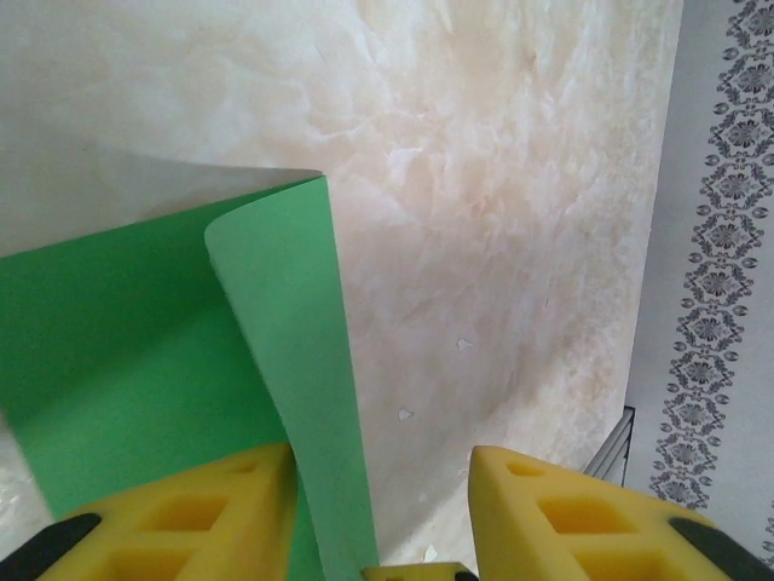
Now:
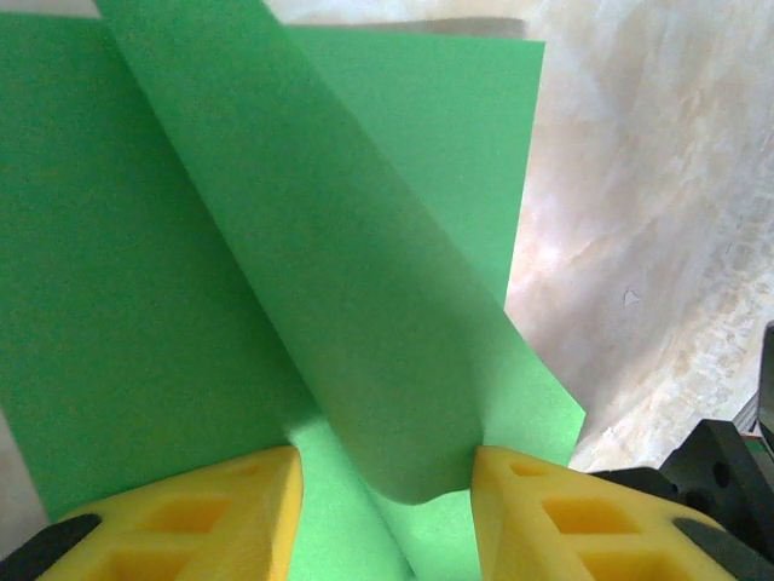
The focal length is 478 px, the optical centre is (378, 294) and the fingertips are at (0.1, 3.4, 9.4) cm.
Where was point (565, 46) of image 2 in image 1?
[369, 183]
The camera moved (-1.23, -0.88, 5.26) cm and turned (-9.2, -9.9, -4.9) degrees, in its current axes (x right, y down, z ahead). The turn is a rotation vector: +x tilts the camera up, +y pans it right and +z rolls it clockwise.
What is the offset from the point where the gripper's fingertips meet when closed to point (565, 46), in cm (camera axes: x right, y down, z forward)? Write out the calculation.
Match in image 1: (369, 183)
Lens distortion: small
Corrected for the turn = (369, 183) rotated by (9.2, 9.9, 4.9) degrees = (468, 99)
Disparity in x = 468 - 565 = -97 px
Pixels from centre = 468 - 378 = 90 px
Depth = (focal length * move right - pixels from centre * move ahead) / disparity = (478 * (-1.23) - 90 * 5.26) / (-97) = (-587.94 - 473.4) / (-97) = -1061.34 / (-97) = 10.9 cm
Right of the camera = (x - centre x) * depth / focal length = (565 - 378) * 10.9 / 478 = 4.3 cm
Down from the camera = (y - centre y) * depth / focal length = (46 - 294) * 10.9 / 478 = -5.7 cm
From the fingertips = (right, down, depth) - fingertips = (4.3, -5.7, 10.9) - (0.1, 3.4, 9.4) = (4.2, -9.1, 1.5) cm
Between the fingers? no
